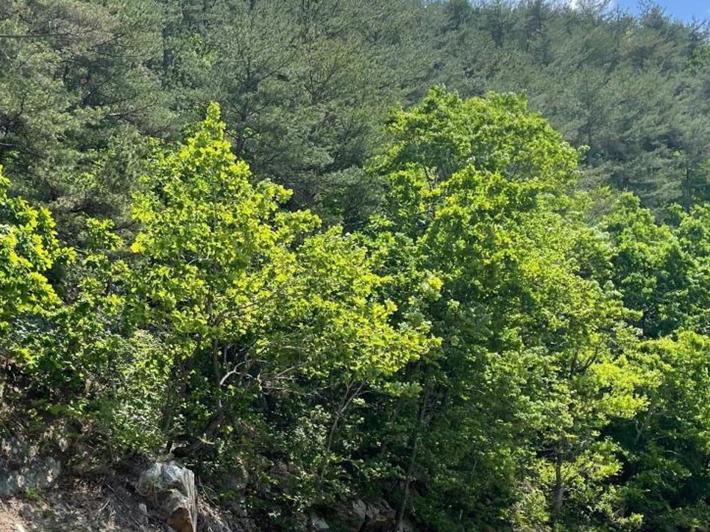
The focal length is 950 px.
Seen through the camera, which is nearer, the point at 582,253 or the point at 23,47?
the point at 23,47

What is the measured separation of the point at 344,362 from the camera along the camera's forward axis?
2165 centimetres

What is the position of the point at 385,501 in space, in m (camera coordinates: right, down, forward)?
(0.84, 6.60, 26.51)

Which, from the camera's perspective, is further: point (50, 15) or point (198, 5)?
point (198, 5)

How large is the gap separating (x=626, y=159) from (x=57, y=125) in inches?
1743

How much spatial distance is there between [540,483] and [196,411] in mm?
14448

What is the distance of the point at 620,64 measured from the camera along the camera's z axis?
246 feet

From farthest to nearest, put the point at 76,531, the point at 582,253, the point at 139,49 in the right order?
the point at 582,253, the point at 139,49, the point at 76,531

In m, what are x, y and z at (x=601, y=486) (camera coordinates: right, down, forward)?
(8.25, 7.49, 33.01)

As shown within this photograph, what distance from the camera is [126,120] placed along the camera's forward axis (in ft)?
87.5

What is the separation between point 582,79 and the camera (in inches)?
2439

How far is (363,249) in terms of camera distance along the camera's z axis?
2423cm

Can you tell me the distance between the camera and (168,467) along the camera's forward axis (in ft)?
62.6

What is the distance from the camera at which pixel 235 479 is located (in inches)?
885

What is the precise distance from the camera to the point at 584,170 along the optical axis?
52515 millimetres

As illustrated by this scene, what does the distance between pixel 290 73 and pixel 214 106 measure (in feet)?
31.1

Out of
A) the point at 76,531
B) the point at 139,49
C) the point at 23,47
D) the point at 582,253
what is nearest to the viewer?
the point at 76,531

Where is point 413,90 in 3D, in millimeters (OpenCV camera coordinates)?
(2696, -8400, 46988)

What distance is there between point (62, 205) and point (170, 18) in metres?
16.4

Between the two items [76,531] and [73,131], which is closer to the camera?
[76,531]

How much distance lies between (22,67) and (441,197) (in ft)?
43.3

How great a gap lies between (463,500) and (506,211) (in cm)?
870

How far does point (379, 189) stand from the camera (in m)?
33.9
